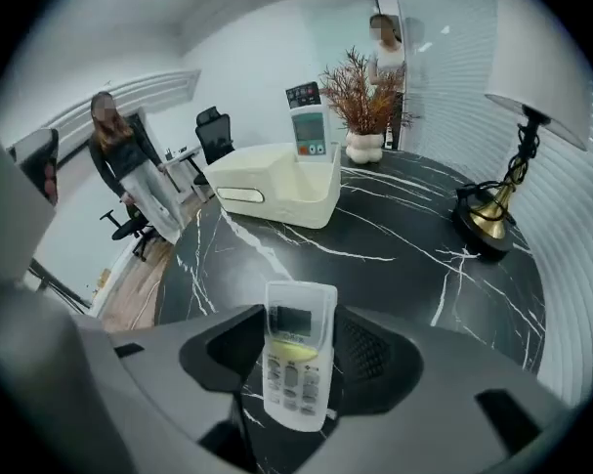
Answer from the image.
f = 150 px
How big is the depth gap between the surface at (284, 141) and the surface at (231, 288), in m?
2.02 meters
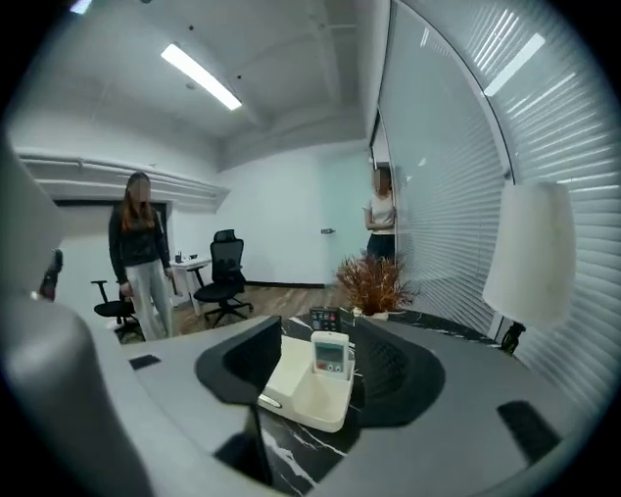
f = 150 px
How big is the depth gap between the surface at (344, 110) and the black remote at (323, 318), in m?
1.85 meters
